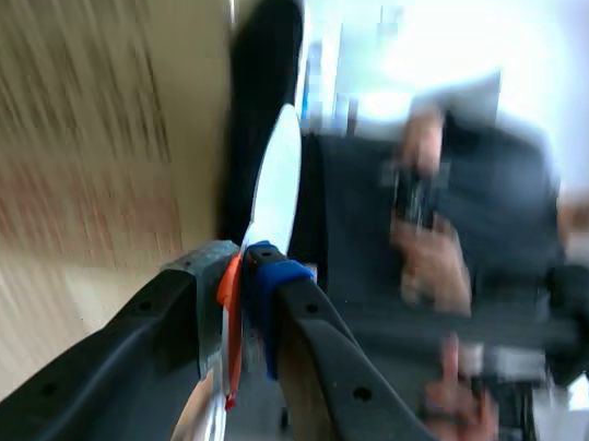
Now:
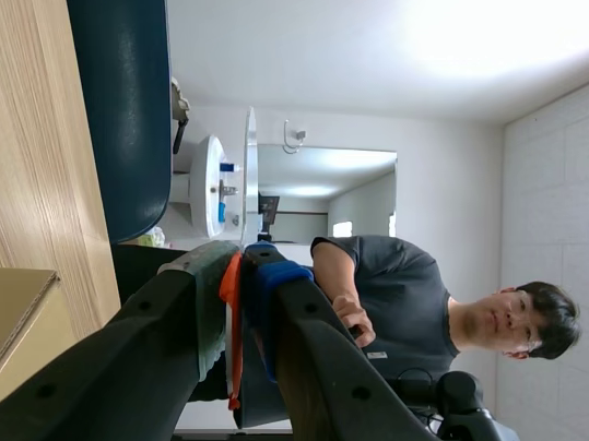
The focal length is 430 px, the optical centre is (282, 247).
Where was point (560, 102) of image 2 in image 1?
out of view
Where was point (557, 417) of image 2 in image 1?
out of view
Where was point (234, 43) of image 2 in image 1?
out of view
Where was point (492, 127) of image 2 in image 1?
out of view
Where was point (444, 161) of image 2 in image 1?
[566, 51]
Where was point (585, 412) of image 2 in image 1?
out of view
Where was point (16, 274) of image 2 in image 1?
out of view
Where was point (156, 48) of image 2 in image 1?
out of view
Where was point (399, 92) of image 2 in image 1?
out of view
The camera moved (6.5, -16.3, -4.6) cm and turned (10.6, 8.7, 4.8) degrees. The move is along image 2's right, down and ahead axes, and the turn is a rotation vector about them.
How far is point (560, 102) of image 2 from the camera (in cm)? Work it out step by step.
In image 1: out of view, so can't triangulate
Depth by eye ≈ 224.0 cm
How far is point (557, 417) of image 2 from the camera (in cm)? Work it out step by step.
In image 1: out of view, so can't triangulate
Depth by eye ≈ 220.2 cm
